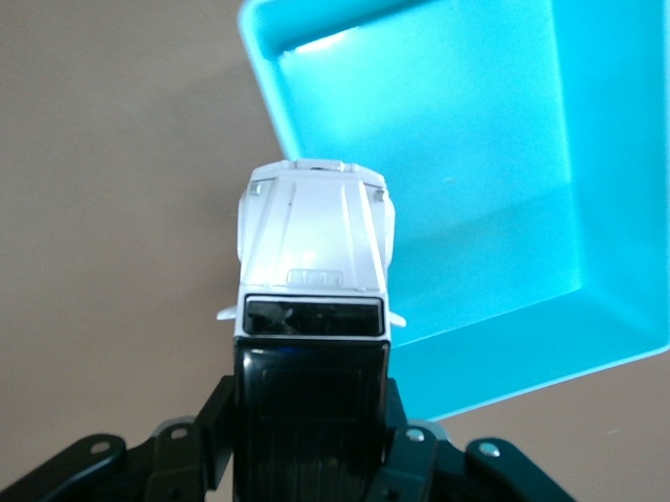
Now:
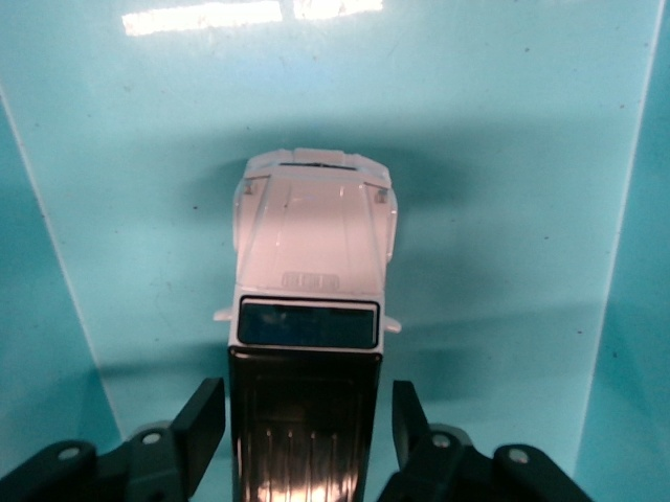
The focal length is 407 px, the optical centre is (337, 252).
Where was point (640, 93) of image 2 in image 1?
[557, 89]
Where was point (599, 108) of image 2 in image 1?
[543, 98]
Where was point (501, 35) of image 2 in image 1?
[496, 82]
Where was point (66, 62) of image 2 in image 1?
[334, 135]
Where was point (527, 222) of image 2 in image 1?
[525, 152]
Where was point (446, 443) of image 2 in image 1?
on the gripper
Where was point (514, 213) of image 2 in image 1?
[519, 150]
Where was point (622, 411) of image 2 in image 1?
[591, 225]
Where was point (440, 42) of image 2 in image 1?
[473, 91]
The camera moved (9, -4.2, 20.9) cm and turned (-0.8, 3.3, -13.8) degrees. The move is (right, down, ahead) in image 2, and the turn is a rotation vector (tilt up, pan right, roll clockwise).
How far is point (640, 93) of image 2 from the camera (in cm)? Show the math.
In image 1: (557, 89)
Lens distortion: small
Without the rotation = (557, 89) rotated by (0.8, -3.3, 13.8) degrees = (561, 141)
Disparity in x = 561 − 640 = -79 px
Pixels from centre = 561 − 337 = 224 px
Depth = (focal length × move right − pixels from centre × move ahead) / disparity = (407 × 9 − 224 × 20.9) / (-79) = (3663 − 4681.6) / (-79) = -1018.6 / (-79) = 12.9 cm
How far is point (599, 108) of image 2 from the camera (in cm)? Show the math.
In image 1: (543, 98)
Lens distortion: small
Without the rotation = (543, 98) rotated by (0.8, -3.3, 13.8) degrees = (546, 146)
Disparity in x = 546 − 599 = -53 px
Pixels from centre = 546 − 337 = 209 px
Depth = (focal length × move right − pixels from centre × move ahead) / disparity = (407 × 9 − 209 × 20.9) / (-53) = (3663 − 4368.1) / (-53) = -705.1 / (-53) = 13.3 cm
